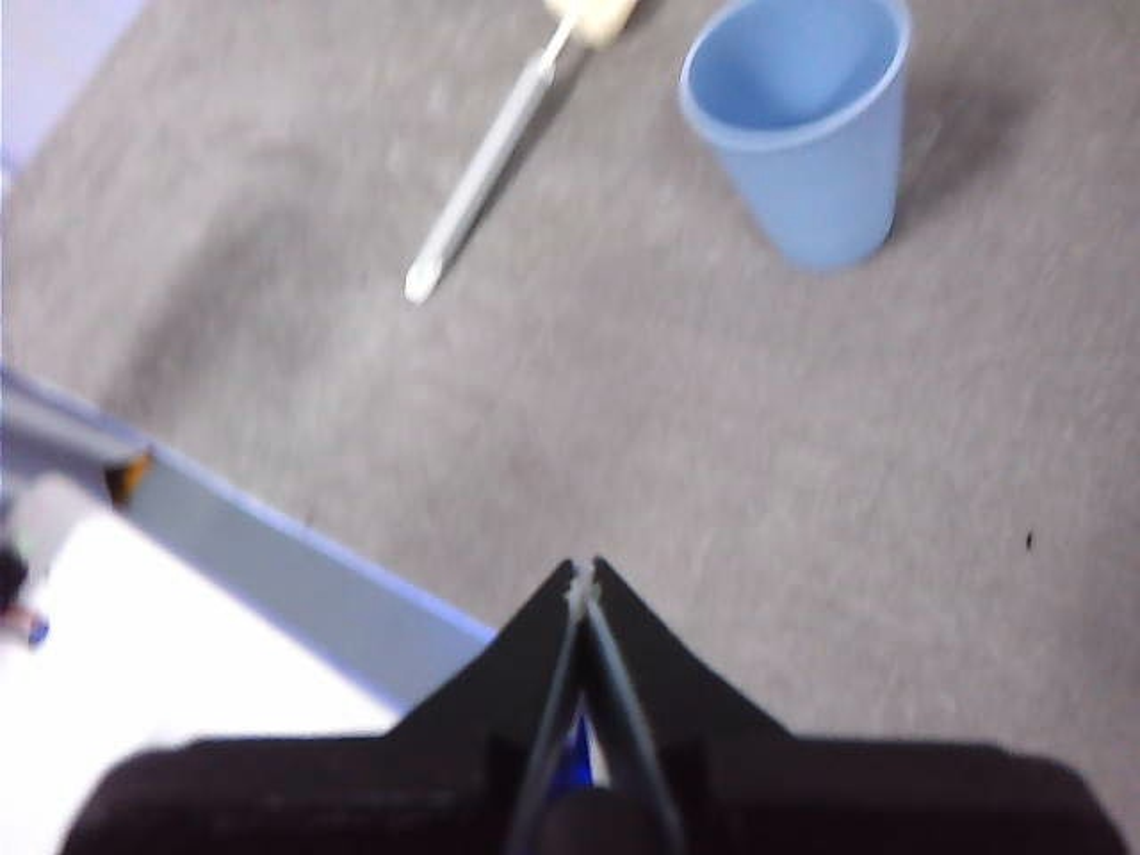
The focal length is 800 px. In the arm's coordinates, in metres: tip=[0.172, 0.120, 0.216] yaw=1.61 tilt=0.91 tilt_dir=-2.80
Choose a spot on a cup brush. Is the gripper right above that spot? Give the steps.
Cup brush: at (485, 152)
Where the gripper would land: (779, 736)
Offset right in the picture ~ -0.137 m
Offset up in the picture ~ 0.336 m
Picture right, in the arm's axes = (cos(yaw), sin(yaw)) = (cos(1.61), sin(1.61)) = (-0.039, 0.999)
Picture up, in the arm's axes = (-sin(yaw), cos(yaw)) = (-0.999, -0.039)
Move = offset right * picture right + offset up * picture up = -0.137 * (-0.039, 0.999) + 0.336 * (-0.999, -0.039) = (-0.330, -0.150) m
Target = tip + move = (0.172, 0.120) + (-0.330, -0.150) = (-0.158, -0.030) m
Length of the move = sqrt((-0.330)**2 + (-0.150)**2) = 0.362 m
Lined up (within 0.02 m)? 0.362 >= 0.02, so no
